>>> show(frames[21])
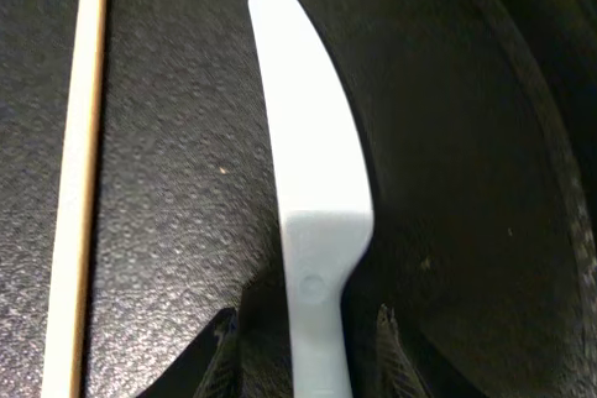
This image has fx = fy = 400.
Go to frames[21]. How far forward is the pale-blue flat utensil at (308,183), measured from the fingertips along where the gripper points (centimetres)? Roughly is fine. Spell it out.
Two centimetres
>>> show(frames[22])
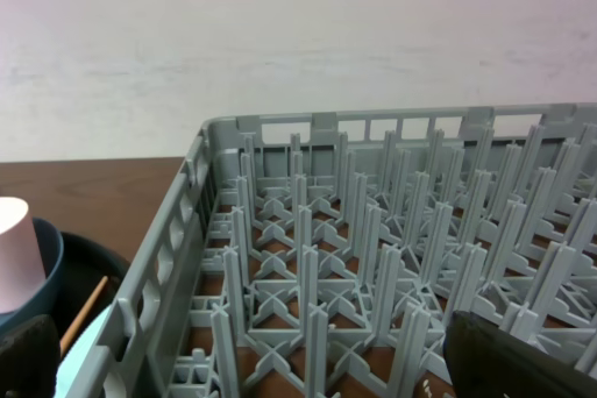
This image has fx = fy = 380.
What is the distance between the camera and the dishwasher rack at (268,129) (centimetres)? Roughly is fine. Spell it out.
Forty-nine centimetres
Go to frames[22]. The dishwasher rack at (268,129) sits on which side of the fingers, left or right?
Right
